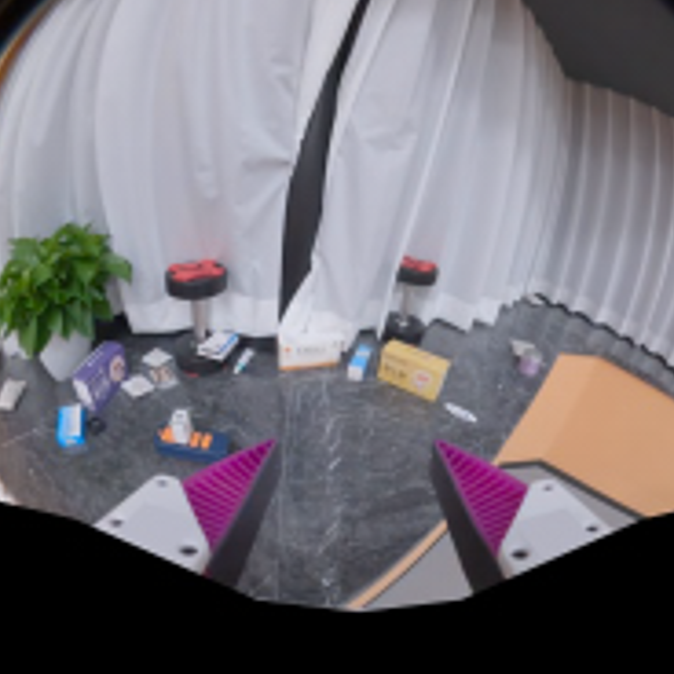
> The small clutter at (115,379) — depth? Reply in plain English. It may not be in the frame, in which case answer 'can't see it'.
Looks like 668 mm.
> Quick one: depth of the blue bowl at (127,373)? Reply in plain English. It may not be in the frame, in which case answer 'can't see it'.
can't see it
